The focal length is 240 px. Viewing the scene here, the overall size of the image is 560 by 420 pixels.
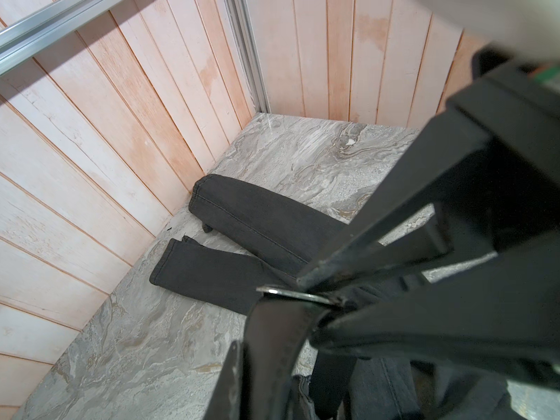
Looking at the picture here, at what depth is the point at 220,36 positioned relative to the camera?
545 mm

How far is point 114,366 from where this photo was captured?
14.51 inches

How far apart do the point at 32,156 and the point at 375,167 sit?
0.594 m

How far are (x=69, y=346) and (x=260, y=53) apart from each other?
751 millimetres

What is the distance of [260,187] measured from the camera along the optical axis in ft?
1.665

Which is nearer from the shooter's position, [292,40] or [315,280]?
[315,280]

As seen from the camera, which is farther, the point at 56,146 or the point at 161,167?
the point at 161,167

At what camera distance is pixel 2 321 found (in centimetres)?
30.7

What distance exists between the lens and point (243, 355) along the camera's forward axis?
7.7cm

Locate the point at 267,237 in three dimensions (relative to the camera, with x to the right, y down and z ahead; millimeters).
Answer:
(-27, 49, 437)

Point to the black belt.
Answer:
(271,345)

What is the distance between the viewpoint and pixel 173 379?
13.59 inches

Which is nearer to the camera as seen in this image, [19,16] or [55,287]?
[19,16]

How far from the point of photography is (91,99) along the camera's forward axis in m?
0.354

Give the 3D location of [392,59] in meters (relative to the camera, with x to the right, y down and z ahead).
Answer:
(0.223, -0.285, 0.515)

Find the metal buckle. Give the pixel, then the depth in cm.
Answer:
(289,293), 9.2 cm

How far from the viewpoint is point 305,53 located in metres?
0.575

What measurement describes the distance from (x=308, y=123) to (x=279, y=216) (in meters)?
0.302

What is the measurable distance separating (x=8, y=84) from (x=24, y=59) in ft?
0.150
